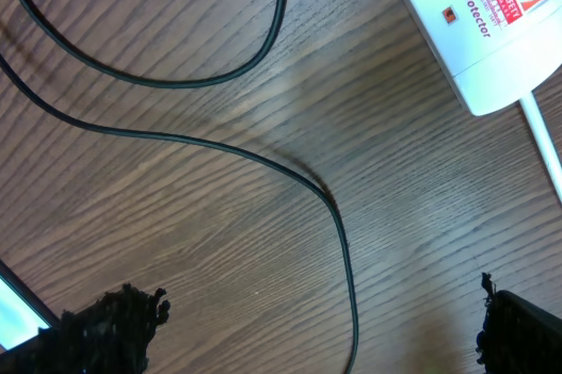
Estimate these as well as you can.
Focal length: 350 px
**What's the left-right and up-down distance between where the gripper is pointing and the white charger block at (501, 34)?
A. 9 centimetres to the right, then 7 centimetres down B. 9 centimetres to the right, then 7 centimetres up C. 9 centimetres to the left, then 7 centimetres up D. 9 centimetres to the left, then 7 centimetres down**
B

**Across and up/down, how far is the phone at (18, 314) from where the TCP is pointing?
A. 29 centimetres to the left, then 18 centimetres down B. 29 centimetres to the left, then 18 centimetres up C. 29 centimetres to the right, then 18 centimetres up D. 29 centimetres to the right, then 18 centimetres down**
A

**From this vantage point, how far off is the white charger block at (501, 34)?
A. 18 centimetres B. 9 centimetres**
A

